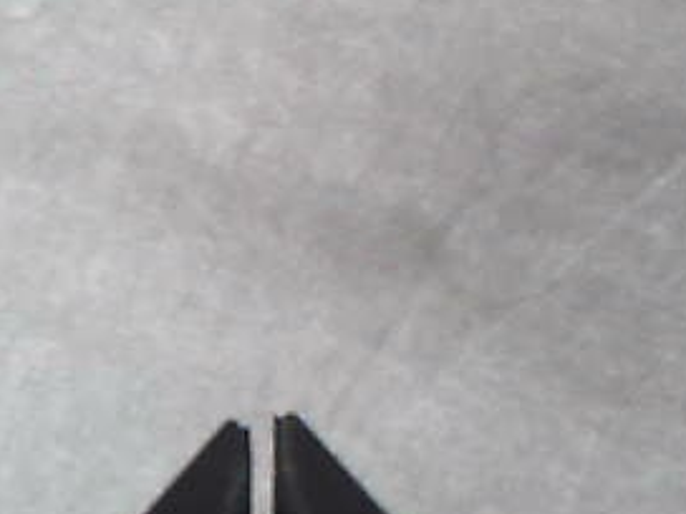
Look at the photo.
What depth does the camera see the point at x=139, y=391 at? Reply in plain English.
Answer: 25.1 centimetres.
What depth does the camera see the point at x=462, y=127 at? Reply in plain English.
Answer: 25.3 centimetres.
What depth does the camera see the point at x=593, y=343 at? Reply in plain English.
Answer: 24.6 centimetres.
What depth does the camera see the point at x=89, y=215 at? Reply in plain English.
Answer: 25.6 centimetres.
